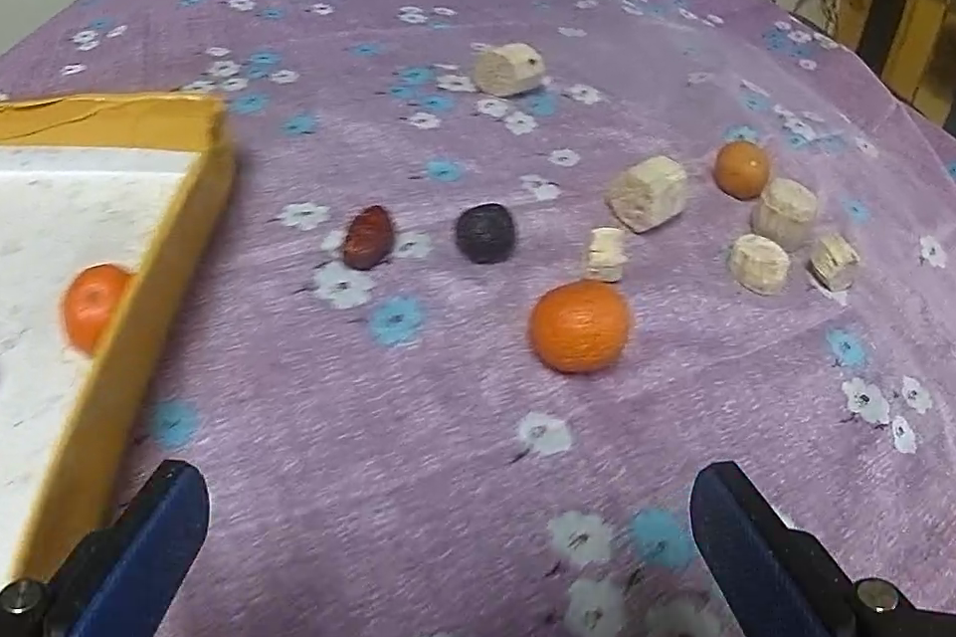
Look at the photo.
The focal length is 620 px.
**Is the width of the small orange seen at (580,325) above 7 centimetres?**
no

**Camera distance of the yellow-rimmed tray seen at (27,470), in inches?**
6.3 inches

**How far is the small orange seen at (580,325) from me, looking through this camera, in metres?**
0.195 metres

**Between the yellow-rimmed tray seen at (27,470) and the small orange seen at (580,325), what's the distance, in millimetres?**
189 millimetres

